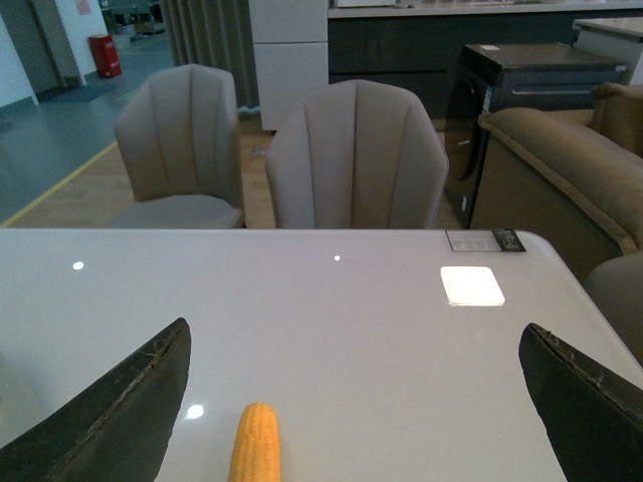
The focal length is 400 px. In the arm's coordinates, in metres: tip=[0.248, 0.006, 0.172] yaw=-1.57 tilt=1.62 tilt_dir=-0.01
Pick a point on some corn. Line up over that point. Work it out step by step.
Corn: at (256, 446)
Where the gripper would land: below the picture
Gap right in the picture ≈ -0.077 m
Gap up in the picture ≈ 0.163 m
Picture right, in the arm's axes = (cos(yaw), sin(yaw)) = (cos(-1.57), sin(-1.57)) = (0.001, -1.000)
Picture up, in the arm's axes = (-sin(yaw), cos(yaw)) = (1.000, 0.001)
Move = gap right × picture right + gap up × picture up = -0.077 × (0.001, -1.000) + 0.163 × (1.000, 0.001) = (0.163, 0.077) m
Target = tip + move = (0.248, 0.006) + (0.163, 0.077) = (0.411, 0.083) m
Length of the move = √(0.163² + 0.077²) = 0.180 m
Lined up to begin with (within 0.02 m)? 0.180 ≥ 0.02, so no
